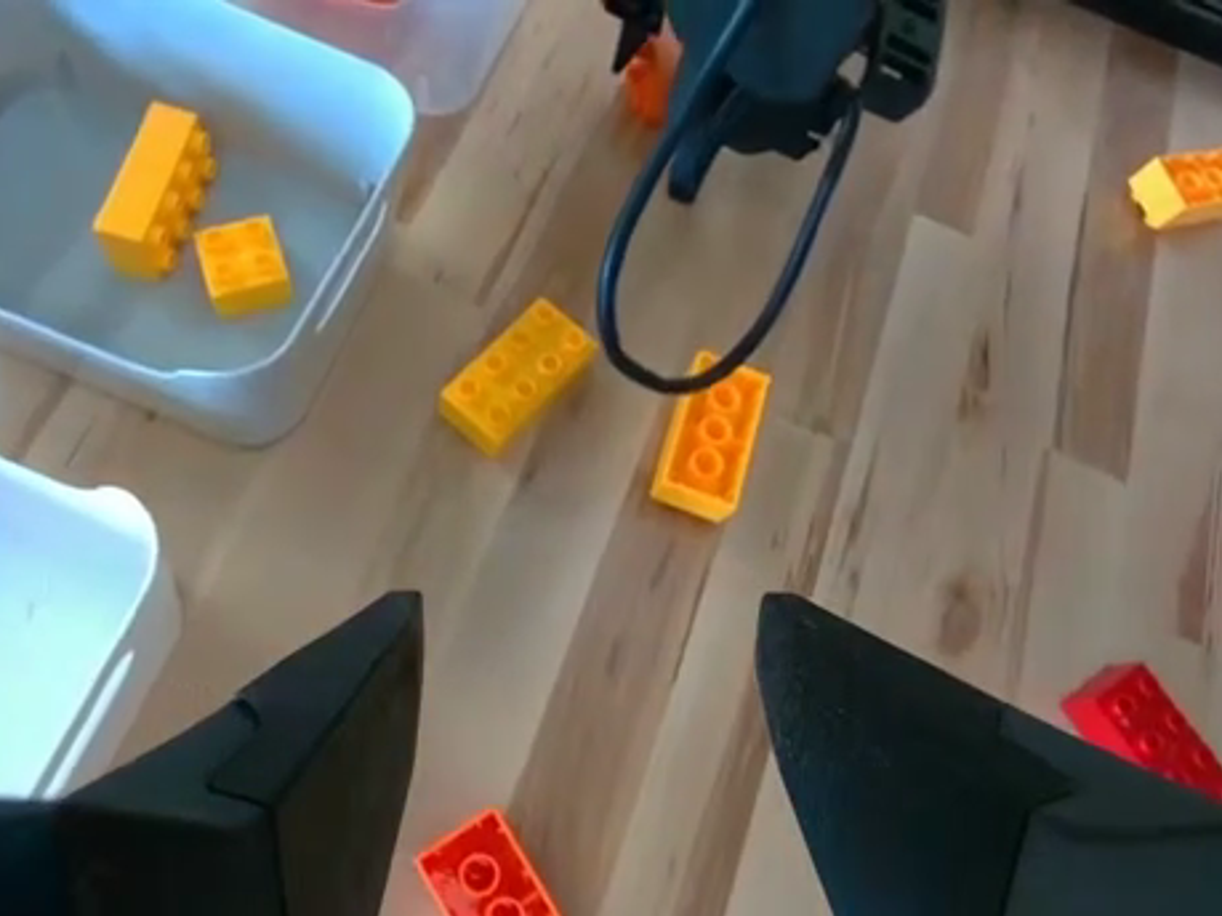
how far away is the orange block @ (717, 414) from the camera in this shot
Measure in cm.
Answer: 35.7
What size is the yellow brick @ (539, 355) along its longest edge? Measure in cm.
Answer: 6.7
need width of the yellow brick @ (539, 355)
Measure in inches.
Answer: 1.3
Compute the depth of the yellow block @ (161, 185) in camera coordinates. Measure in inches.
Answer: 13.3
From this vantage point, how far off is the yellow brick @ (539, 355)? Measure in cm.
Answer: 35.3
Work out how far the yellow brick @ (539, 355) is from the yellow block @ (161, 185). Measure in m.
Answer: 0.163
